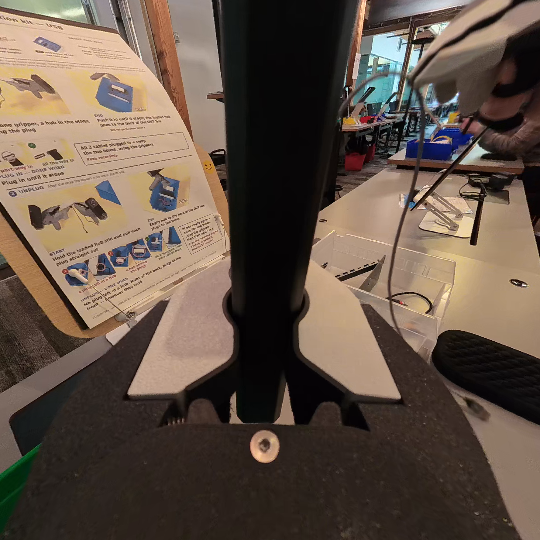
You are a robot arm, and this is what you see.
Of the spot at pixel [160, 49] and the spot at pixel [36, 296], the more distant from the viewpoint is the spot at pixel [160, 49].
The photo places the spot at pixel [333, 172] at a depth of 165.9 centimetres.
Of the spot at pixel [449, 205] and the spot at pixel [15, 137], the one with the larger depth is the spot at pixel [449, 205].
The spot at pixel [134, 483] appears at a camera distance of 4.3 centimetres.
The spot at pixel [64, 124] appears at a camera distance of 32.1 centimetres.
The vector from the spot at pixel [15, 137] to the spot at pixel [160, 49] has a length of 293.6 centimetres.
